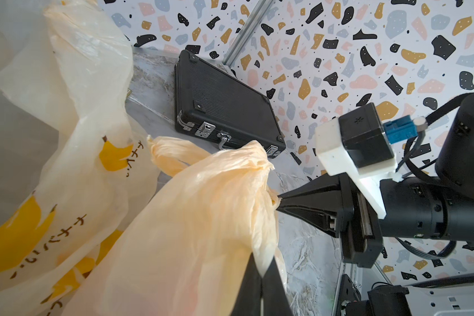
Operator: Would the plastic bag at pixel 64,65 get closer to the centre if the camera's view shifted left?
Robot: yes
Operator: Swinging the camera to the right, is the plastic bag at pixel 64,65 lost from view later or earlier than the middle of the current shot?
Robot: earlier
